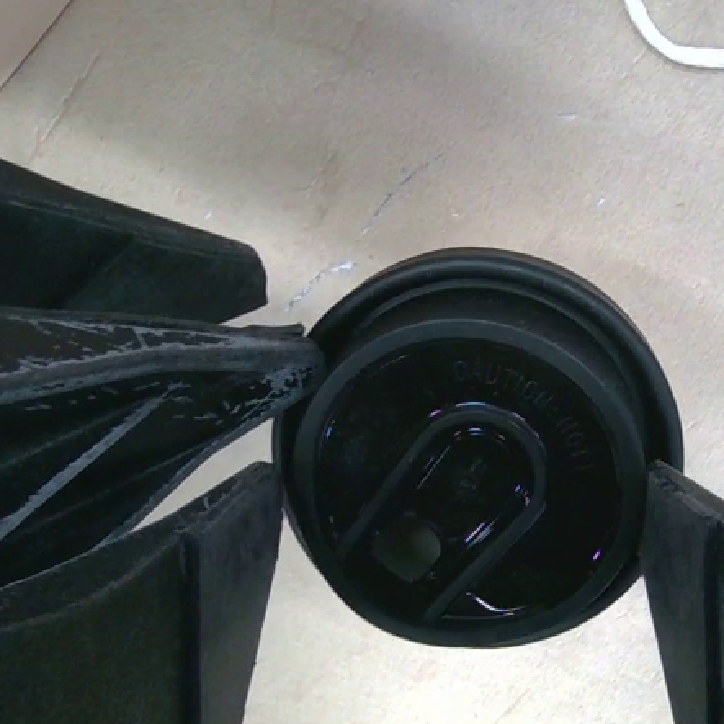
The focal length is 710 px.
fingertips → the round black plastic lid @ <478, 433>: 1.7 centimeters
